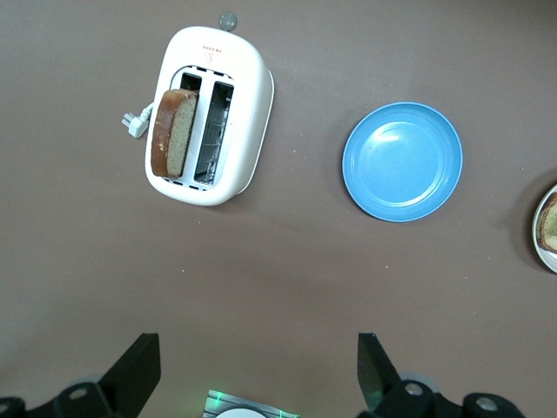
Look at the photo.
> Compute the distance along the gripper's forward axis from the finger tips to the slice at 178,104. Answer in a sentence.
Counting only the direction the gripper points, the slice at 178,104 is ahead of the jaw tips by 8.5 inches.
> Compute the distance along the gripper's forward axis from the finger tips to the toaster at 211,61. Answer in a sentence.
Counting only the direction the gripper points, the toaster at 211,61 is ahead of the jaw tips by 10.3 inches.
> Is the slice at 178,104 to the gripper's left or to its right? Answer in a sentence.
In this image, the slice at 178,104 sits on the gripper's left.
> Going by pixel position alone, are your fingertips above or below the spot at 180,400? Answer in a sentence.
The fingertips appear above the spot at 180,400 in the picture.
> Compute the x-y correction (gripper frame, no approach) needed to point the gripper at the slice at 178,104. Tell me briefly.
The gripper should go 4.0 inches left and 6.4 inches up.
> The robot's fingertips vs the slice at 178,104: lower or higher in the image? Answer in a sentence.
In the image, the robot's fingertips appear lower than the slice at 178,104.
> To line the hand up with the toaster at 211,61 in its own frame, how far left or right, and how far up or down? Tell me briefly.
It's 2.9 inches left and 8.8 inches up.
